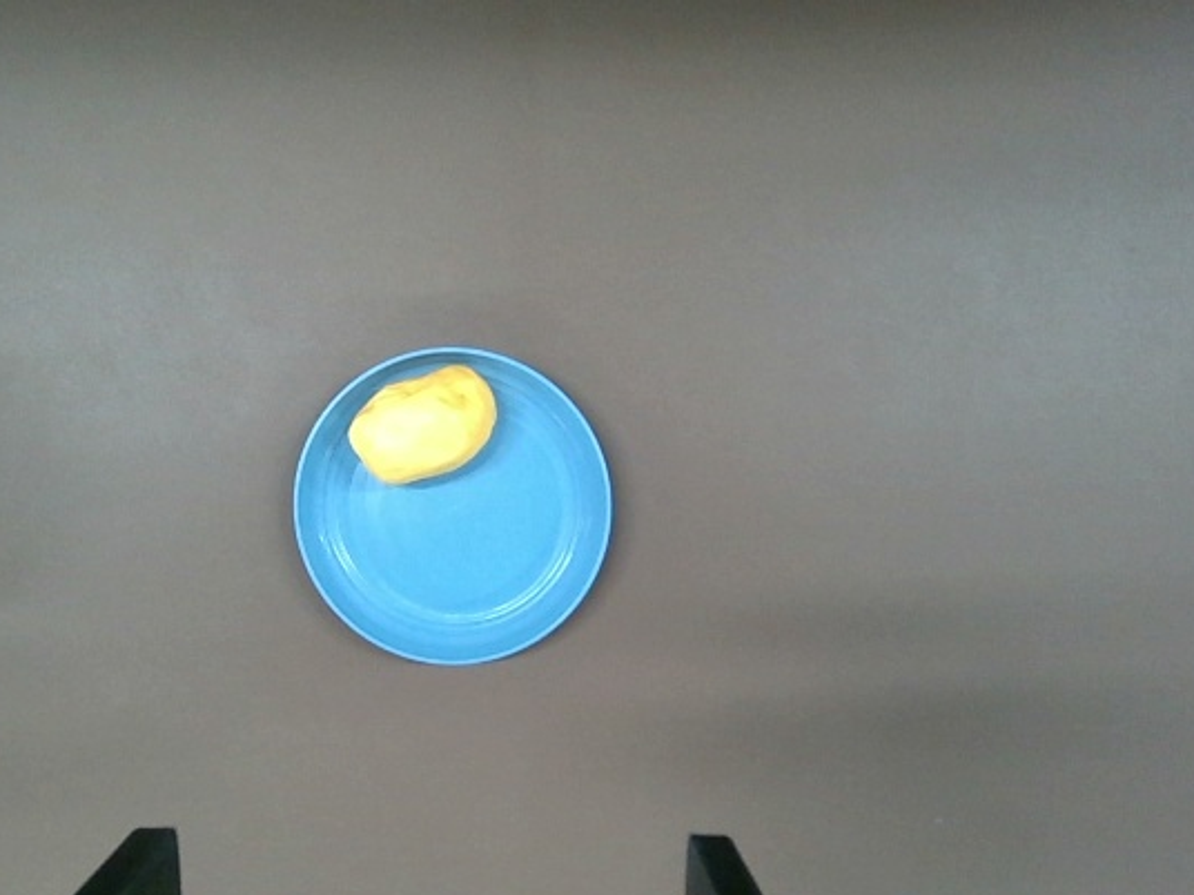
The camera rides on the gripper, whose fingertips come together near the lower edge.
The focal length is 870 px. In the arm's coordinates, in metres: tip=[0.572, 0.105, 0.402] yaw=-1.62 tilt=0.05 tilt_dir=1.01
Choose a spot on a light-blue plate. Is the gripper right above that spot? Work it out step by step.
Light-blue plate: pixel (460, 566)
Where the gripper would land: (502, 573)
Gap right in the picture ≈ -0.027 m
Gap up in the picture ≈ 0.006 m
Picture right, in the arm's axes = (cos(yaw), sin(yaw)) = (cos(-1.62), sin(-1.62)) = (-0.049, -0.999)
Picture up, in the arm's axes = (-sin(yaw), cos(yaw)) = (0.999, -0.049)
Move = gap right · picture right + gap up · picture up = -0.027 · (-0.049, -0.999) + 0.006 · (0.999, -0.049) = (0.007, 0.027) m
Goal = tip + move = (0.572, 0.105) + (0.007, 0.027) = (0.579, 0.132) m
Length of the move = √(0.007² + 0.027²) = 0.028 m
Lined up (within 0.02 m)? 0.028 ≥ 0.02, so no
